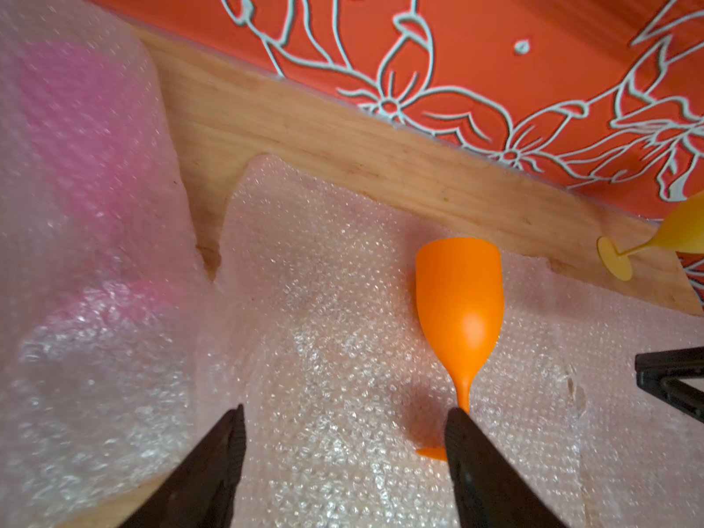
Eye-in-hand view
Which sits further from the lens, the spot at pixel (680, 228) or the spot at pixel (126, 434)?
It's the spot at pixel (680, 228).
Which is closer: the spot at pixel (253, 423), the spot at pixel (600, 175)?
The spot at pixel (253, 423) is closest.
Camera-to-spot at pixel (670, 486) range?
Estimated at 349 millimetres.
